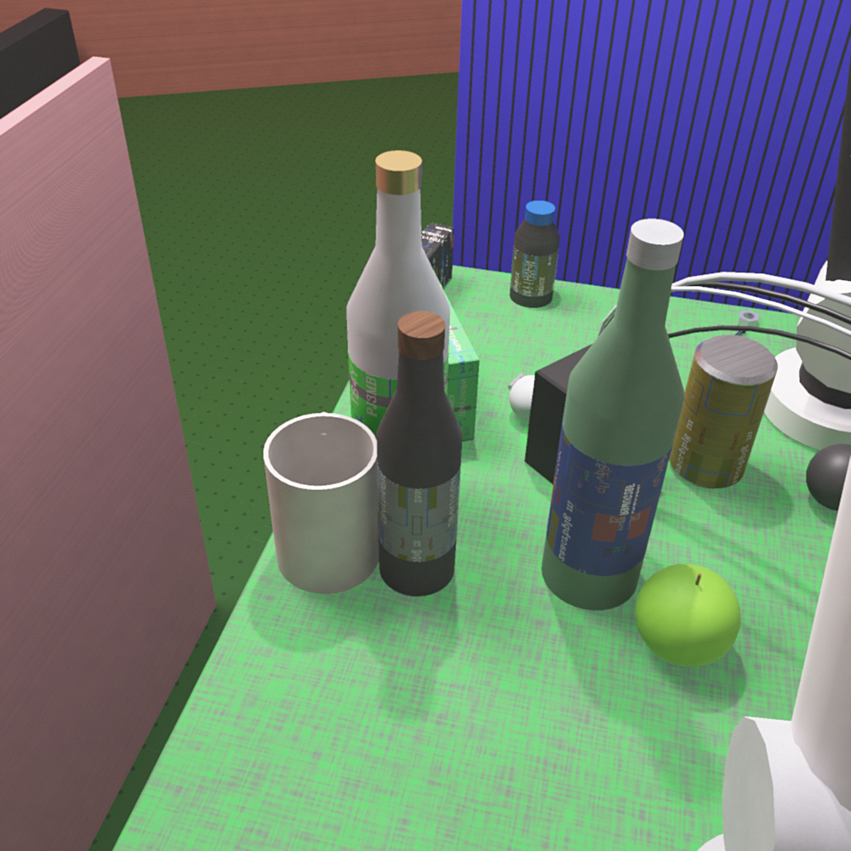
If you measured straight from the surface at [559, 758] to the bottle near [534, 257] with a ruler, what would you get? Report lengths in centimetres. Tell me briefly.
Answer:
Roughly 54.1 cm in a straight line.
Which one is closer to the lens, the bottle near [534, 257] or the mug near [323, 517], in this image? Answer in a sentence.
Answer:
The mug is closer.
So how far is the nut near [747, 318] from the surface at [777, 411]? Report lengths in centimetres. Tell me briefly.
Answer:
approx 16.7 cm
How much distance separates the camera from the nut near [747, 318]? Report lengths in centimetres. Tell me briefly.
Answer:
Roughly 100.6 cm.
Who's closer to the camera, the surface at [631, 733] or the surface at [777, 411]? Answer in a sentence.
Answer:
The surface at [631, 733] is nearer.
